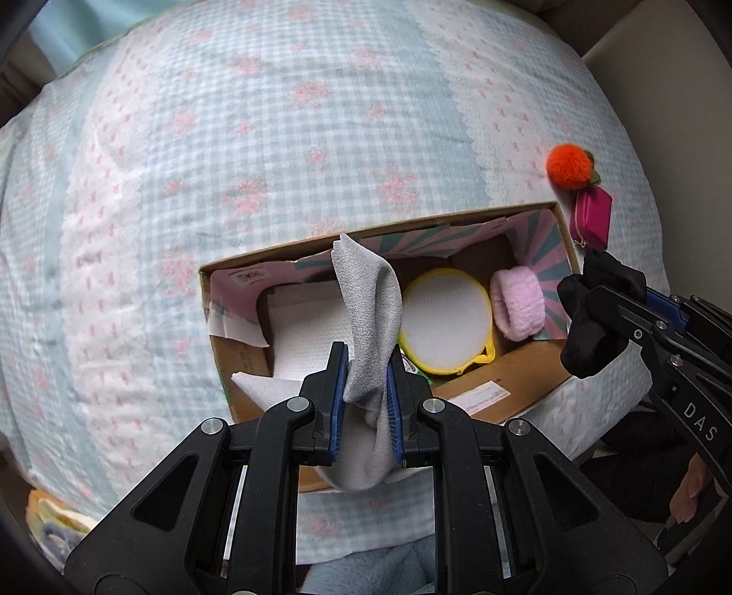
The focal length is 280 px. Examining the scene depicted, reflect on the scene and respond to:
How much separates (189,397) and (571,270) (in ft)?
1.360

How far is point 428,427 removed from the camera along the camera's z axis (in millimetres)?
72

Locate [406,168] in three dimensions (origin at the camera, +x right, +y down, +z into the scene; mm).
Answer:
(45, -129, 305)

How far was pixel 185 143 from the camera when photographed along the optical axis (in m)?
0.265

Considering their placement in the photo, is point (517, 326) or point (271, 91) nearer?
point (517, 326)

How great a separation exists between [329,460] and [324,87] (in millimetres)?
378

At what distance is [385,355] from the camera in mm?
109

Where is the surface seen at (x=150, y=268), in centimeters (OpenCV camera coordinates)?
(-24.3, -1.3, 24.9)

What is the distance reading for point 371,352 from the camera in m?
0.103

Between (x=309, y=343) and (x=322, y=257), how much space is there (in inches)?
3.41

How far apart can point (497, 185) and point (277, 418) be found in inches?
14.19

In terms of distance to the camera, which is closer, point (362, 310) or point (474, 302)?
point (362, 310)

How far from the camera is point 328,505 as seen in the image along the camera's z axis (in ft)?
0.823

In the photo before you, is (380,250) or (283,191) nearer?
(380,250)

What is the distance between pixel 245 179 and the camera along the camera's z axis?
10.82 inches

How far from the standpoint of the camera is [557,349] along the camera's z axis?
251mm

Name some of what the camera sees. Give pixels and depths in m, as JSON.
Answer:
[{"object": "brown cardboard box", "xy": [485, 394], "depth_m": 0.227}, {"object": "grey cloth", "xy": [368, 316], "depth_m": 0.102}]

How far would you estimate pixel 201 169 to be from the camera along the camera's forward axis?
266 mm
